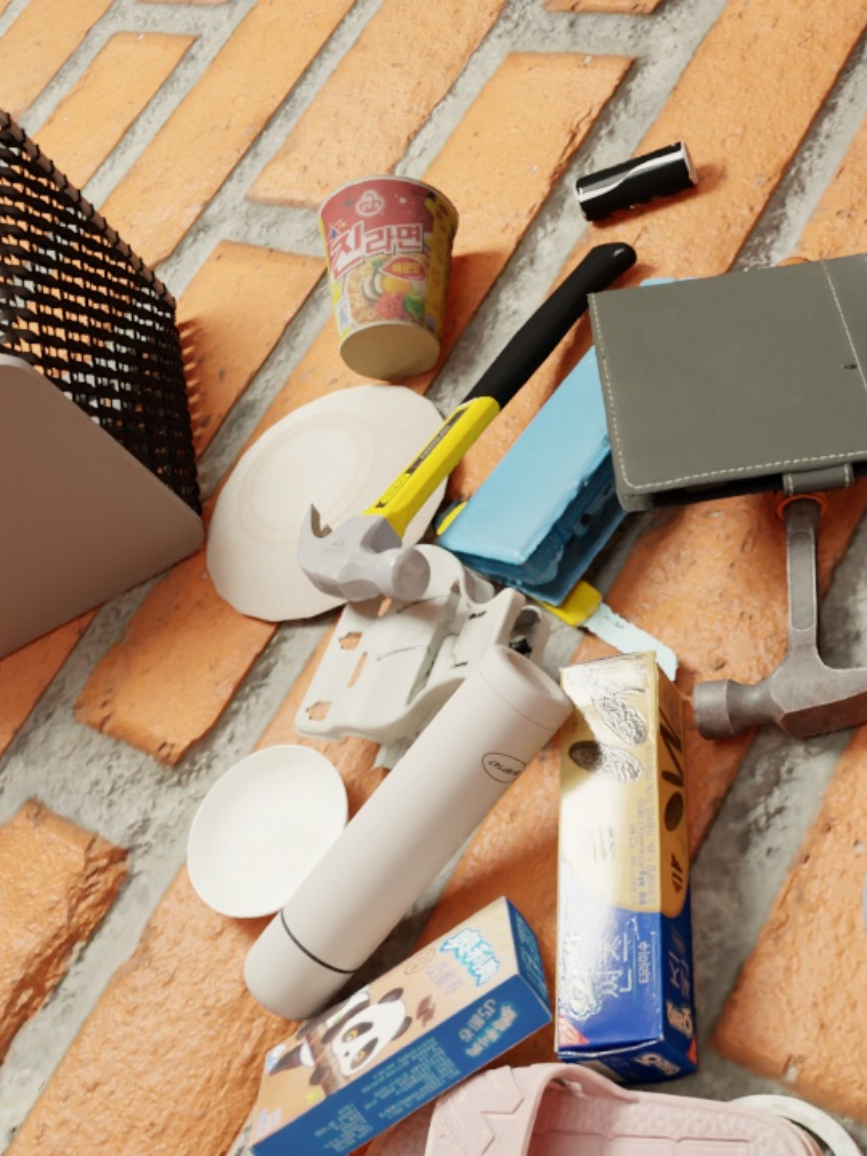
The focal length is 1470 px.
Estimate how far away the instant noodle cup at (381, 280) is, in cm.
101.3
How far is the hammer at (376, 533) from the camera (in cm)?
91.3
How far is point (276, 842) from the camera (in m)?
0.829
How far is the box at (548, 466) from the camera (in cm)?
89.2
